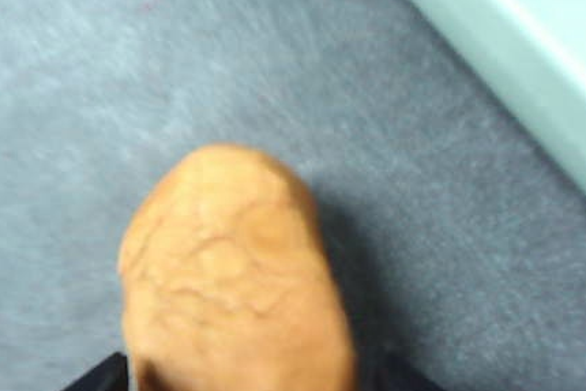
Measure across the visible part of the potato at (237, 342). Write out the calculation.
Actual span ≈ 4.1 cm
Opposite edges: (132, 367), (347, 318)
Span in pixels = √((347 − 132)² + (367 − 318)²) = 221 px
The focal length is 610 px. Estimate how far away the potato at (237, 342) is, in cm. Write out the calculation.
Distance = focal length × actual span / span in pixels = 610 × 4.1 / 221 = 11.3 cm
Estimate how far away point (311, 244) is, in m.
0.116
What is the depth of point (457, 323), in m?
0.163
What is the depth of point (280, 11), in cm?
21.1
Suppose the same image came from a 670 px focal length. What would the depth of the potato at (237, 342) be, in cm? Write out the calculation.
Distance = focal length × actual span / span in pixels = 670 × 4.1 / 221 = 12.4 cm
